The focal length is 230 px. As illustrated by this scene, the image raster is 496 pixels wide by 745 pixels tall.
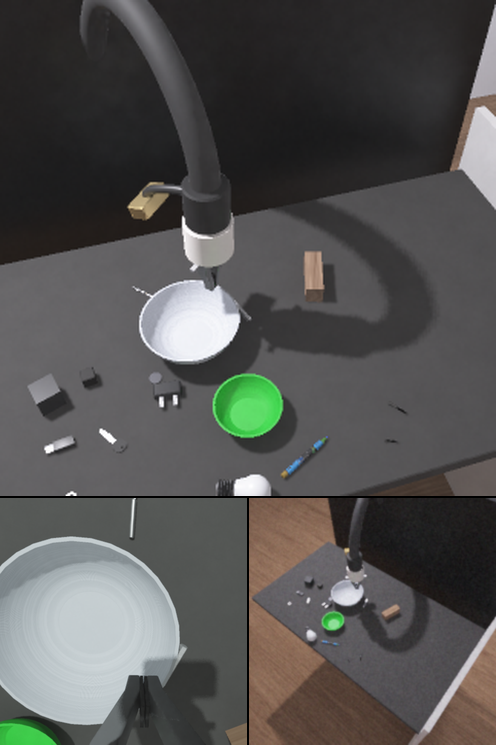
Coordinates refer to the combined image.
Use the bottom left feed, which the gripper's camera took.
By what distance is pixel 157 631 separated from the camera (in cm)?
22.2

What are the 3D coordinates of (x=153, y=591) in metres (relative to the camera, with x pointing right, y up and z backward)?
(0.026, 0.026, -0.200)

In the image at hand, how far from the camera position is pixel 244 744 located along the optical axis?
25.6 centimetres

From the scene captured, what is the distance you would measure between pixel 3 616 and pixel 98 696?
118 mm

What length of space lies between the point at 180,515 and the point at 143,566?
8.0cm

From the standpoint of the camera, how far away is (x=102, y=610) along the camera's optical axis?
0.798ft

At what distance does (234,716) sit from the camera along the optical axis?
0.911 feet

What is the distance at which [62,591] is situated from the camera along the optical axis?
0.24m

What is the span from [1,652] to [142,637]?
0.13 metres

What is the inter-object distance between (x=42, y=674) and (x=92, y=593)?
0.10m

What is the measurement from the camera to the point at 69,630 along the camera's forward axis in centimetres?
25.2

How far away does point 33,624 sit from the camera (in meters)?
0.24

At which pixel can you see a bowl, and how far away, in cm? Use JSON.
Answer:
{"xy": [76, 627], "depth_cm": 25.0}

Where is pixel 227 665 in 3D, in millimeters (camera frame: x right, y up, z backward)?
(119, -50, -258)

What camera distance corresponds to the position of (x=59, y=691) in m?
0.24
